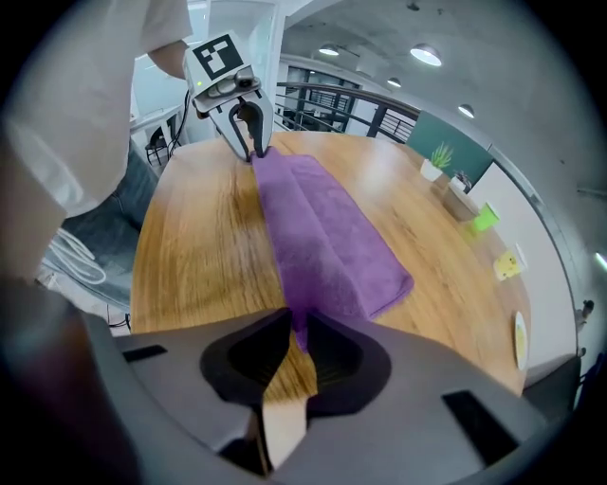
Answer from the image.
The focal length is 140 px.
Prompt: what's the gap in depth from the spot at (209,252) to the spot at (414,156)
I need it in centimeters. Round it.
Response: 34 cm.

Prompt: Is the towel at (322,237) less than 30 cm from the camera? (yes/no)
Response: Yes.

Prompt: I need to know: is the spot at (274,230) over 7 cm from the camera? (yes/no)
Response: Yes.

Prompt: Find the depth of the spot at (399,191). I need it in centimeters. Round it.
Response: 25 cm.

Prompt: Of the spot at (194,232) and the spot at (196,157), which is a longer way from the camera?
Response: The spot at (196,157).

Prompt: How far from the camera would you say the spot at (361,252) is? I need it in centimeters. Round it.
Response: 15 cm.

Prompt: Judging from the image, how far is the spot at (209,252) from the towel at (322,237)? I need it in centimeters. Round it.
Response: 12 cm.

